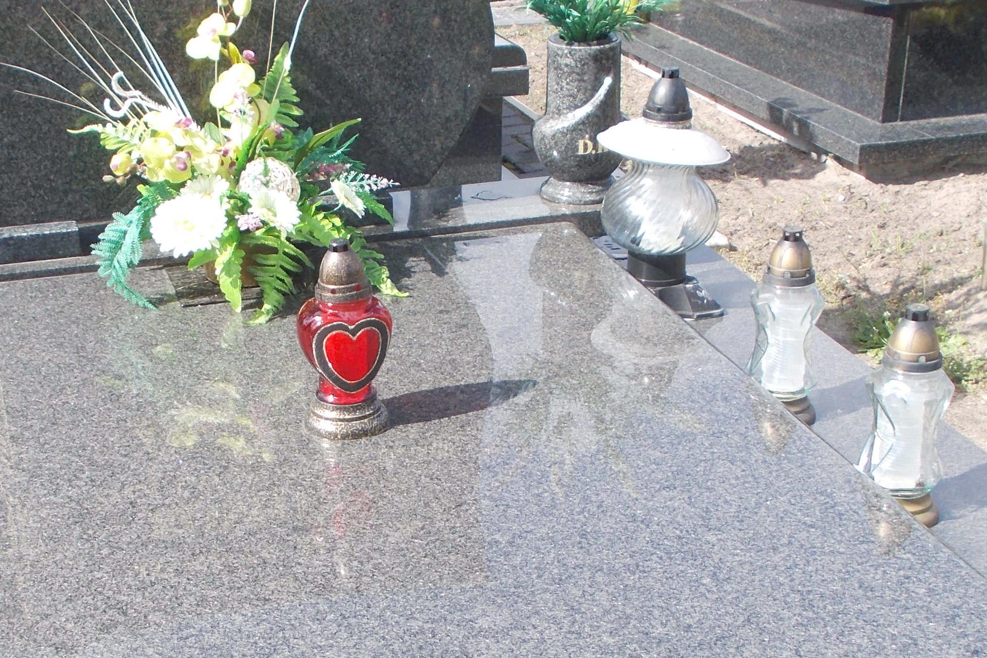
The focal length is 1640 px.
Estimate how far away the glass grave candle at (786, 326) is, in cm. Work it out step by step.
Edge pixels: (800, 227), (785, 406)
Physical span ≈ 27.0 cm
Span in the image = √((800 − 785)² + (406 − 227)²) = 180 px
Distance = focal length × physical span / span in the image = 1640 × 27.0 / 180 = 246.0 cm
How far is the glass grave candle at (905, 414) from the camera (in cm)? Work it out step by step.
Edge pixels: (925, 305), (903, 507)
Physical span ≈ 26.1 cm
Span in the image = √((925 − 903)² + (507 − 305)²) = 203 px
Distance = focal length × physical span / span in the image = 1640 × 26.1 / 203 = 210.9 cm
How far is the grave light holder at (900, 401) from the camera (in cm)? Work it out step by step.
Edge pixels: (923, 305), (902, 506)
Physical span ≈ 25.9 cm
Span in the image = √((923 − 902)² + (506 − 305)²) = 202 px
Distance = focal length × physical span / span in the image = 1640 × 25.9 / 202 = 210.3 cm
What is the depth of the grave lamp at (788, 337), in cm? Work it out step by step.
Edge pixels: (796, 225), (790, 412)
Physical span ≈ 28.0 cm
Span in the image = √((796 − 790)² + (412 − 225)²) = 187 px
Distance = focal length × physical span / span in the image = 1640 × 28.0 / 187 = 245.6 cm
